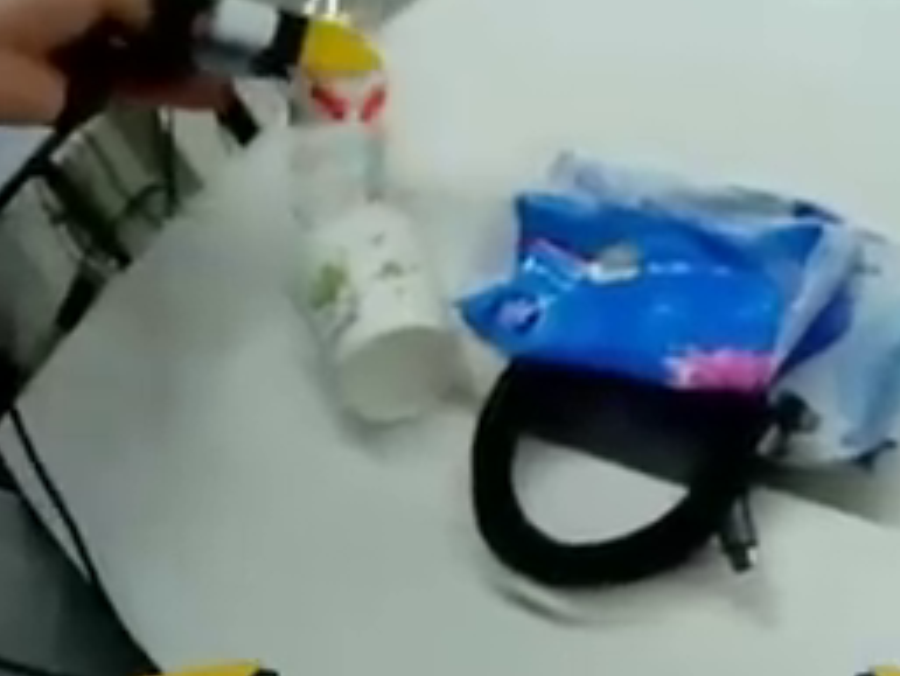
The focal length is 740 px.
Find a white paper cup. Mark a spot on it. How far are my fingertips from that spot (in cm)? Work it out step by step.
Where the fingertips would meet: pixel (604, 631), depth ≈ 12.8 cm
White paper cup: pixel (376, 309), depth ≈ 29.9 cm
Ahead = object depth - fingertip depth = 29.9 - 12.8 = 17.1 cm
Right of the fingertips ≈ -7.9 cm
Down from the fingertips ≈ -6.3 cm
Total distance = sqrt(ahead^2 + right^2 + down^2) = sqrt(17.1^2 + (-7.9)^2 + (-6.3)^2) = 19.9 cm
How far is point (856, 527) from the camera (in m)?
0.225
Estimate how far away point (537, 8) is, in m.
0.627
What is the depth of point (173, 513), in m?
0.344
